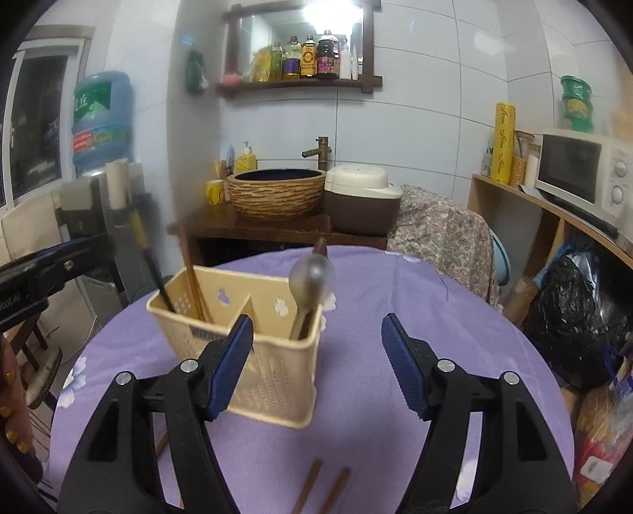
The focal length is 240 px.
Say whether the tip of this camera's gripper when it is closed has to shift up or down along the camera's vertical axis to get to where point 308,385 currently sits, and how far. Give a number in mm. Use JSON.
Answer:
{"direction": "down", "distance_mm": 75}

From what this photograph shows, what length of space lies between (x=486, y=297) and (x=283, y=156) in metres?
1.061

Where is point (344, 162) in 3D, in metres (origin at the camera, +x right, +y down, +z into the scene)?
(0.124, -0.430, 1.066)

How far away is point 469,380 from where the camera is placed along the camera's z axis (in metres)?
0.062

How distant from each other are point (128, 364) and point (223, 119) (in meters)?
1.166

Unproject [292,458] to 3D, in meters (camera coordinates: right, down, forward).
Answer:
(-0.026, 0.207, 0.182)

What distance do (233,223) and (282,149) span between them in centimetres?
49.2

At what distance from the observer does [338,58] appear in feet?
2.548

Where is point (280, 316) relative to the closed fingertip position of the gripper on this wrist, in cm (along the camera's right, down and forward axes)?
(-3.6, 2.0, 9.2)

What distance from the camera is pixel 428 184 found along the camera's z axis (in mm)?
1051

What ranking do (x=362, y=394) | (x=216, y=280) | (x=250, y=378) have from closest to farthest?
(x=250, y=378)
(x=216, y=280)
(x=362, y=394)

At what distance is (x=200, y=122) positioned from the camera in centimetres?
88.8

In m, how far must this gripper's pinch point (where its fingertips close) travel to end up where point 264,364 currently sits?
0.066

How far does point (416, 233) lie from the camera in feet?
2.299

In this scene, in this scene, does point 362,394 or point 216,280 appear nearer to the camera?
point 216,280

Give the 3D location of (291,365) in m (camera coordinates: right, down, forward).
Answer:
(-0.018, 0.077, 0.156)

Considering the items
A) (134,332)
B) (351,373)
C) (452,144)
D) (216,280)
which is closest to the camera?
(216,280)

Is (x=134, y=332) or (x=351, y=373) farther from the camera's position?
(x=134, y=332)

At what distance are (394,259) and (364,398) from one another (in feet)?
1.133

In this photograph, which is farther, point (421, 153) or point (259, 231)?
point (421, 153)

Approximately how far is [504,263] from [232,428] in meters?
1.042

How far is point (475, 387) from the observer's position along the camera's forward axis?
0.203 ft

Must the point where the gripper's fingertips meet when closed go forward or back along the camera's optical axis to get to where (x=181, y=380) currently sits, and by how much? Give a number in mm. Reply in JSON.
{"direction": "back", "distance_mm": 66}

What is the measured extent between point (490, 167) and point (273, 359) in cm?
114.8

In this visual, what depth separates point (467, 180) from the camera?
1.003 m

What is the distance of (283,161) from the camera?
3.600ft

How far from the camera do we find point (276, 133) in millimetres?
1040
